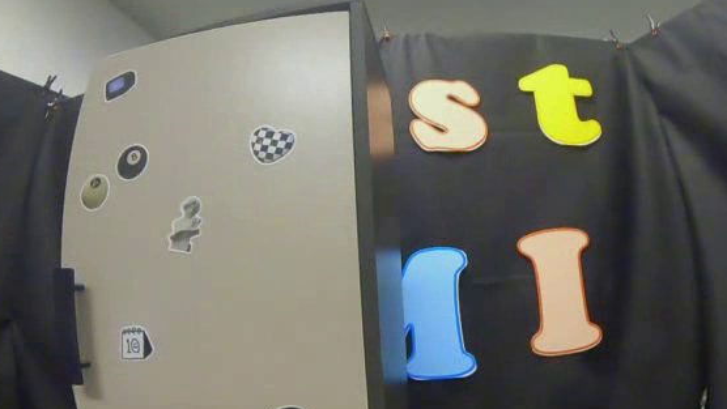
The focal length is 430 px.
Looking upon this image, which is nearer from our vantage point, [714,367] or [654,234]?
[714,367]

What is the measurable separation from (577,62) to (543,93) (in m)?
0.18

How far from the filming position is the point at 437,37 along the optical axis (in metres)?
1.08

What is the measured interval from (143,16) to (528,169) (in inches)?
89.07

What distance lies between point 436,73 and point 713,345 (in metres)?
0.94

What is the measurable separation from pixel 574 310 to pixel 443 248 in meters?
0.32

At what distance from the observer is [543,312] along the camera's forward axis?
785 millimetres

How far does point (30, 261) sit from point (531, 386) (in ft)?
3.94

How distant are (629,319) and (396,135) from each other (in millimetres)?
699

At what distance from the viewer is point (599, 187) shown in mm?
845

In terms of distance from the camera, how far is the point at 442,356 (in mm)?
780

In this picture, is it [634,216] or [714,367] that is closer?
[714,367]

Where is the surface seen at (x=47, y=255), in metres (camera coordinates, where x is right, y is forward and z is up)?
(-0.748, 0.780, -0.092)

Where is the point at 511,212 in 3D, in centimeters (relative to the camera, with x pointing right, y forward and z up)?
(32.0, 86.7, -1.2)

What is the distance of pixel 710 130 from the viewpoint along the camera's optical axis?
2.147ft

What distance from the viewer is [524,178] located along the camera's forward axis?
2.915 feet

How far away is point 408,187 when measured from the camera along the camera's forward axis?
0.91 meters

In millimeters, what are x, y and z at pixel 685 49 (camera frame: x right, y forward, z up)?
(743, 718, 475)

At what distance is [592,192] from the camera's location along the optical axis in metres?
0.84

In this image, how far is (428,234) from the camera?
2.863 ft
